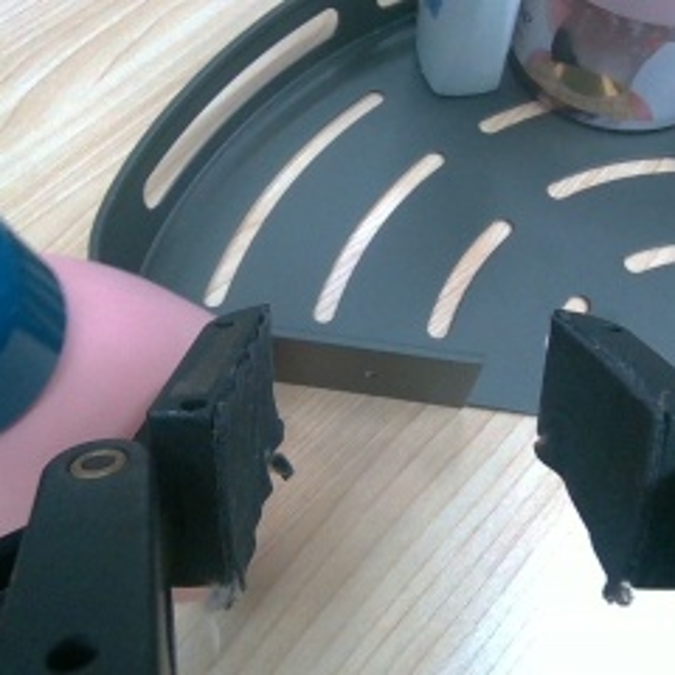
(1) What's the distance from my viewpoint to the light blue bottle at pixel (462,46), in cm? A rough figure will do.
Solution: 23
